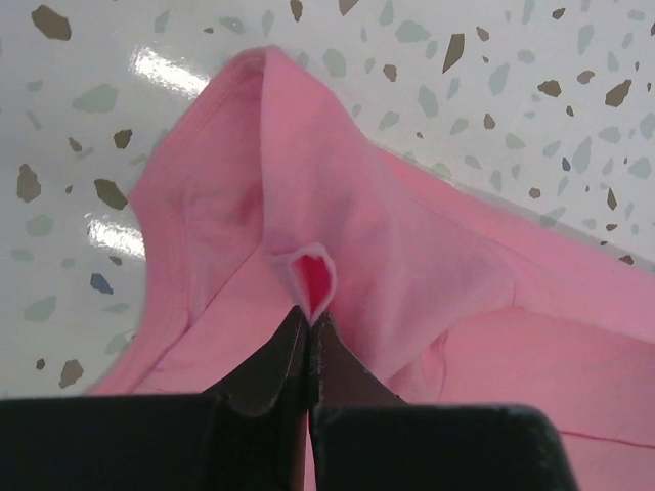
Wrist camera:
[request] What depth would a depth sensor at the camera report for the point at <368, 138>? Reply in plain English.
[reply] Roughly 0.256 m from the viewpoint.
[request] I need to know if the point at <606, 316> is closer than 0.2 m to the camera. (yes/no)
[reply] no
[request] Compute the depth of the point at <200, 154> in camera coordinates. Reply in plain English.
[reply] Looks like 0.235 m.
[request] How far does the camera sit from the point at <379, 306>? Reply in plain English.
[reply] That's 0.230 m.
